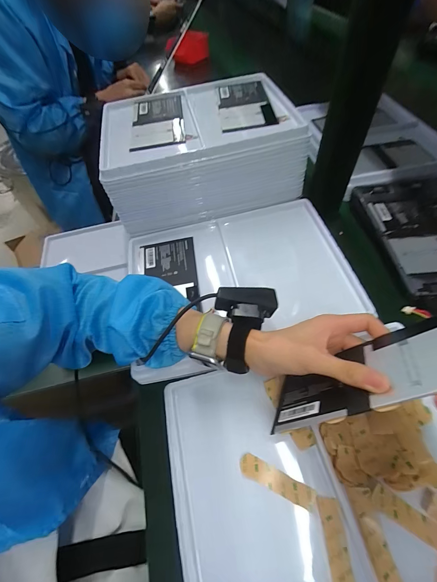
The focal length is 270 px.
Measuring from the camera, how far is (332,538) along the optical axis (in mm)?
262

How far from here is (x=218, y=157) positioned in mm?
410

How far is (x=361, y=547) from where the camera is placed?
25.3 centimetres

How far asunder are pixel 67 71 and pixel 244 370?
99.1 cm

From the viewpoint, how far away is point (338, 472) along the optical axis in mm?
282

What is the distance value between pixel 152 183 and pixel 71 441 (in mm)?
371

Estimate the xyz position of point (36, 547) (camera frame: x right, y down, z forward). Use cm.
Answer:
(-17.1, 24.2, 25.9)

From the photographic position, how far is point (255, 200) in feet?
1.596

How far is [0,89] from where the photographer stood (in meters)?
0.731

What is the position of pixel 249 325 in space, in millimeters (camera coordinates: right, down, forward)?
(34, 37, 295)

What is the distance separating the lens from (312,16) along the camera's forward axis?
1.496 m

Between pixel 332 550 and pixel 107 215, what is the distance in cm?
106.7

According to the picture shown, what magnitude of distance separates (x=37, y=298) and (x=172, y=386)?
0.187m

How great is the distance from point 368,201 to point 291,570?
0.541 m

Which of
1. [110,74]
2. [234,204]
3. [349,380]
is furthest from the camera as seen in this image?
[110,74]

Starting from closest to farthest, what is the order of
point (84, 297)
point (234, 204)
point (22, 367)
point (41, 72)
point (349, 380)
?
point (349, 380) < point (22, 367) < point (84, 297) < point (234, 204) < point (41, 72)

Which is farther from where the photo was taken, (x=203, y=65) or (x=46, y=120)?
(x=203, y=65)

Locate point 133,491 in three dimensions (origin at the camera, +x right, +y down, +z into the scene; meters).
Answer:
(-0.114, 0.268, 0.366)

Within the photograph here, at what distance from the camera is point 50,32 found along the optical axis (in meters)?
0.747

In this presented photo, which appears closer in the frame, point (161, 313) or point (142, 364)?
point (161, 313)

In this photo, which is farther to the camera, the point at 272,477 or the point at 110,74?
the point at 110,74

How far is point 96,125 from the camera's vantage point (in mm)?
804

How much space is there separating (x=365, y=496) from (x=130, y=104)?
0.726m
